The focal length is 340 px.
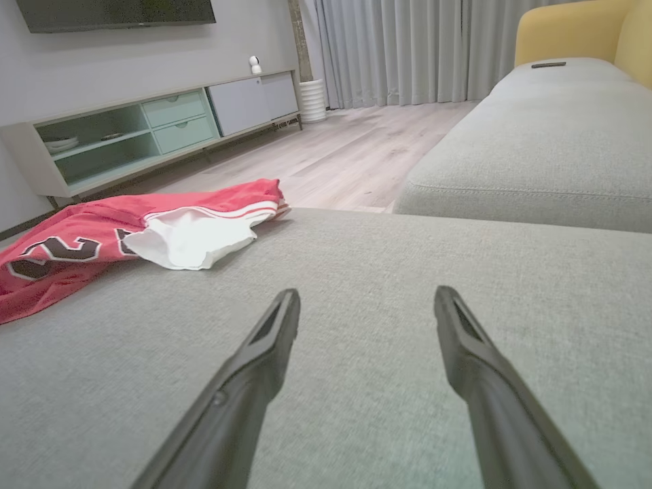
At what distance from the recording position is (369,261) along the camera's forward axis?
0.290 m

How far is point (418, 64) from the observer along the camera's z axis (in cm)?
347.0

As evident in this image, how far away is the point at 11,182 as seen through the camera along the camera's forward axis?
1872mm

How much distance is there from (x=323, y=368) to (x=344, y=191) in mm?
1470

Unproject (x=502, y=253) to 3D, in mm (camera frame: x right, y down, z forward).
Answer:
(147, 7, 266)

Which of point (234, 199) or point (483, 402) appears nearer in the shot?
point (483, 402)

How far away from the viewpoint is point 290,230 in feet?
1.283

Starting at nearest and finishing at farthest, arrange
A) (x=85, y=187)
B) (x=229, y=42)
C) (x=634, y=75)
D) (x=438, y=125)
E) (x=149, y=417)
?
(x=149, y=417) < (x=634, y=75) < (x=85, y=187) < (x=438, y=125) < (x=229, y=42)

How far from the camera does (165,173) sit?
2.539m

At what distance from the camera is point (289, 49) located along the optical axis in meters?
3.436

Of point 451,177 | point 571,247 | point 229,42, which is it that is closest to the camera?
point 571,247

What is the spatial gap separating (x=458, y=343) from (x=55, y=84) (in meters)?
2.619

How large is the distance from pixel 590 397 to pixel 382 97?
13.400 feet

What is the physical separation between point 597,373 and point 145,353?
0.927 ft

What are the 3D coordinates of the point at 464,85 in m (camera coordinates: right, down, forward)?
(1.380, -1.587, 3.329)

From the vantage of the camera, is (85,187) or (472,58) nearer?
(85,187)

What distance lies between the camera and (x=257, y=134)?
334.6 centimetres

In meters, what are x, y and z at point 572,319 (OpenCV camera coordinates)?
(0.150, 0.045, 0.185)

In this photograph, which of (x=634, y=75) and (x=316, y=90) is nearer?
(x=634, y=75)

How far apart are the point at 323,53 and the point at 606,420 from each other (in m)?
4.426

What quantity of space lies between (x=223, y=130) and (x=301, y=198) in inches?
46.99

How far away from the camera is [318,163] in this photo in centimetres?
215.1

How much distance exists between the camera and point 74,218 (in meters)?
0.403
